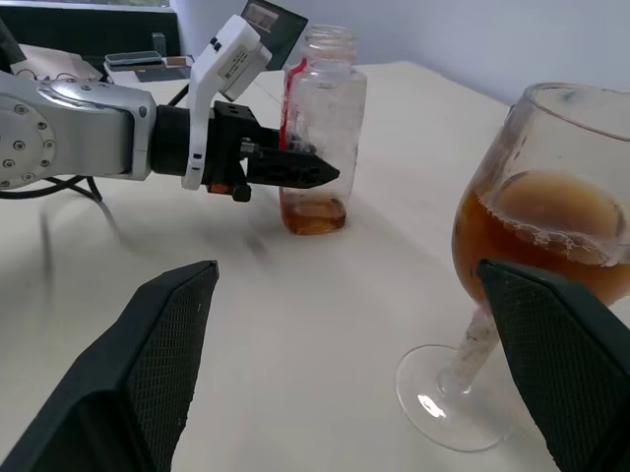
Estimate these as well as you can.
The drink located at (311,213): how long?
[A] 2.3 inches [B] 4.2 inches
A
